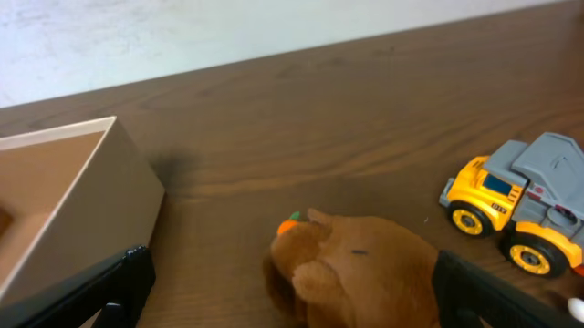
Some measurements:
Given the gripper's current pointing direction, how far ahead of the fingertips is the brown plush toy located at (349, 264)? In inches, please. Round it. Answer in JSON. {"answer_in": 2}
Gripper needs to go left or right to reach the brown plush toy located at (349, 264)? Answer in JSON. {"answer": "right"}
